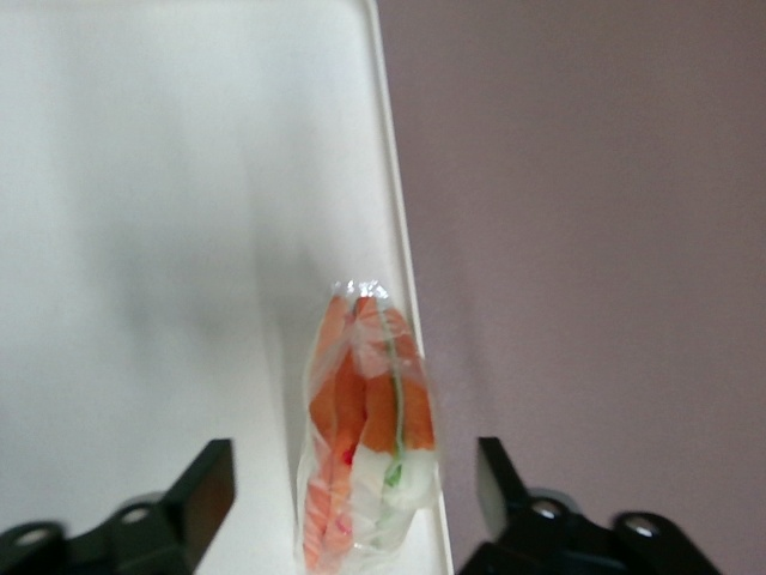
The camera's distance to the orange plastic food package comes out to 16.8 centimetres.
